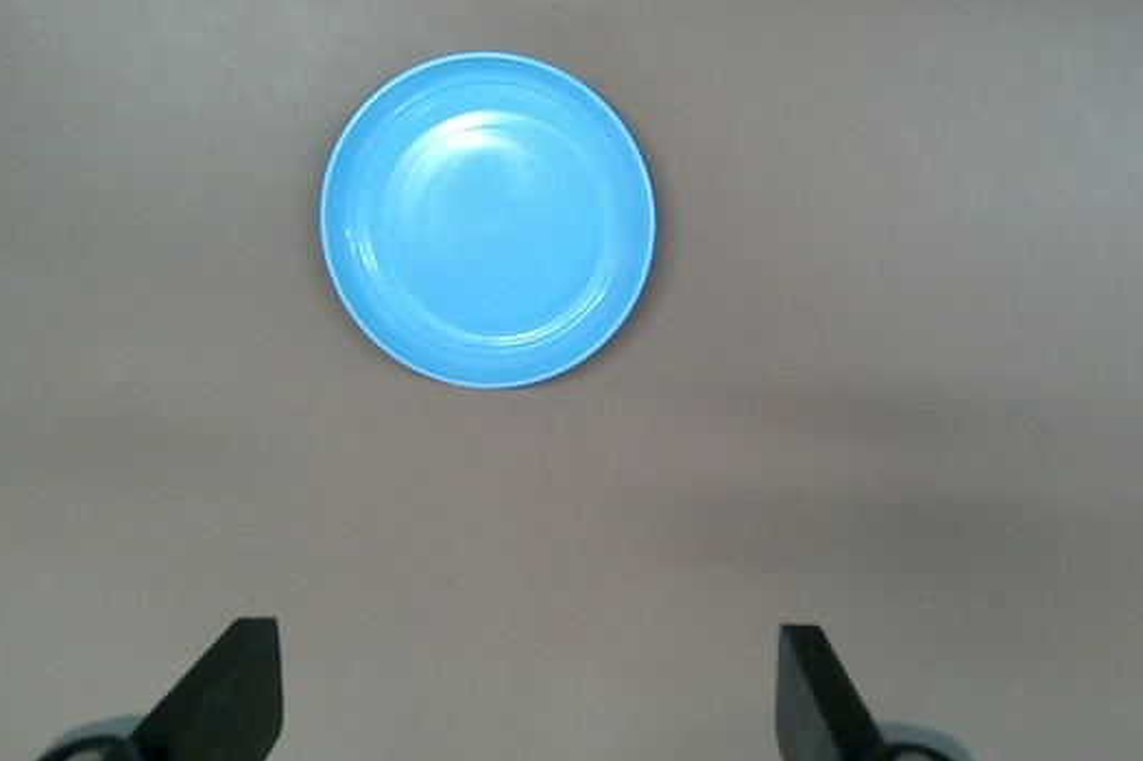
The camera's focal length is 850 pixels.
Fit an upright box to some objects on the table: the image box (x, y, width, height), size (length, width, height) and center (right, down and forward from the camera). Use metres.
- blue plate: [321, 52, 333, 336], [0.195, 0.194, 0.017], [-0.050, -0.096, 0.515] m

